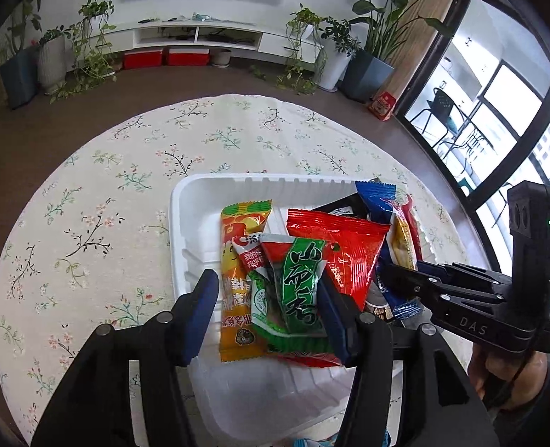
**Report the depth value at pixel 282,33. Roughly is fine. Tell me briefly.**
It's 124 cm away.

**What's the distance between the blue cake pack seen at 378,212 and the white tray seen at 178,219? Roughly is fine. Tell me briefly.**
About 17 cm, straight-line.

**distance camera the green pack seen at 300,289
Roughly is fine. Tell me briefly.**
Estimated at 12 cm.

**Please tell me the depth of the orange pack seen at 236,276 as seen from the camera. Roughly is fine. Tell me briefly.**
Its depth is about 14 cm.

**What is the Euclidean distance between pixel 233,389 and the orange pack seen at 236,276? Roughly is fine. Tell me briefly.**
Just about 9 cm.

